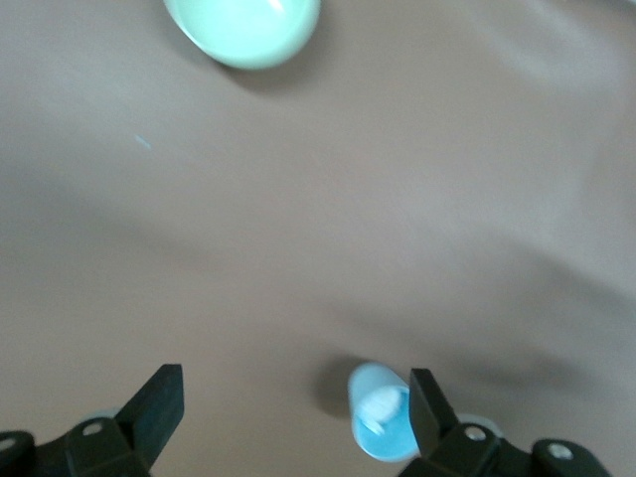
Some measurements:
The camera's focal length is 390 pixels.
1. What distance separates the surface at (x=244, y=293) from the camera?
It's roughly 16.8 inches from the lens.
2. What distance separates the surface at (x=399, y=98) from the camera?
It's roughly 16.5 inches from the lens.
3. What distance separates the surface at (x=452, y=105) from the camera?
It's roughly 16.7 inches from the lens.
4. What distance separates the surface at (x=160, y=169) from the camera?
It's roughly 16.0 inches from the lens.
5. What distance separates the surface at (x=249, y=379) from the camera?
It's roughly 17.3 inches from the lens.
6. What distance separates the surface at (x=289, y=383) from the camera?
It's roughly 17.5 inches from the lens.
